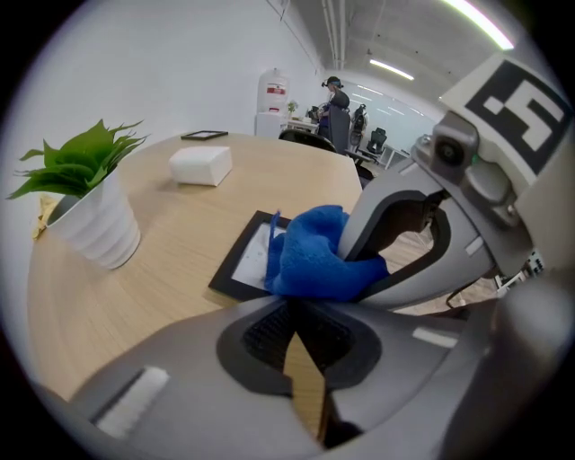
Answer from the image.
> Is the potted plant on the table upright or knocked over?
Upright
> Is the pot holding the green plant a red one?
No, the pot holding the green plant is white.
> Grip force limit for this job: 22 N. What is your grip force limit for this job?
The grip force limit for this job is 22 N.
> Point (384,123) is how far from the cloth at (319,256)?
4567 mm
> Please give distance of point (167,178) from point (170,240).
208 mm
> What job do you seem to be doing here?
I seem to be wiping a dark-framed flat object on the table with a cloth.
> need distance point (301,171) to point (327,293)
319 mm
